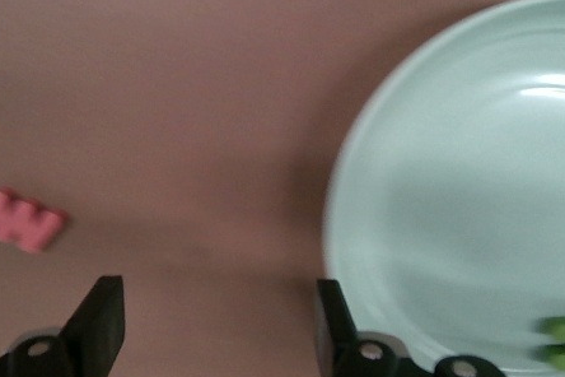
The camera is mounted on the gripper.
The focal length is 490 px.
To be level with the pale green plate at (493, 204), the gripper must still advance 2.4 inches.
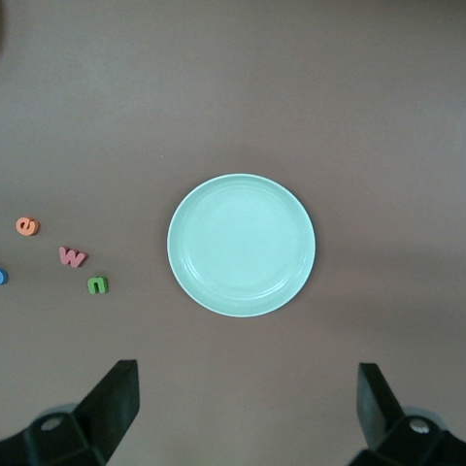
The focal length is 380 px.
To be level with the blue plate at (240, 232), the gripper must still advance 14.4 inches.
